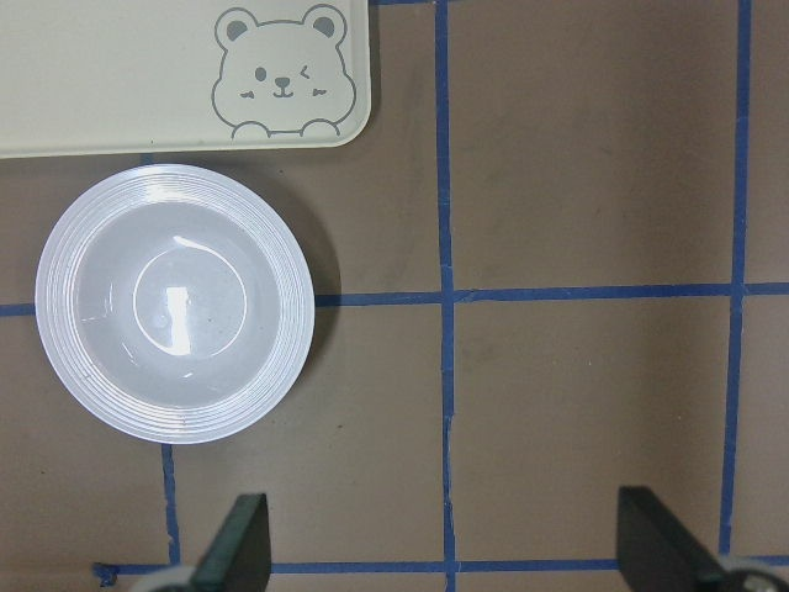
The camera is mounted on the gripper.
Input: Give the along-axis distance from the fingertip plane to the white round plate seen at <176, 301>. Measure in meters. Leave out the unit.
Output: 0.321
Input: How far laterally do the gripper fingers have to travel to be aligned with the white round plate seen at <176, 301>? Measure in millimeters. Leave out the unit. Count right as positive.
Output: -197
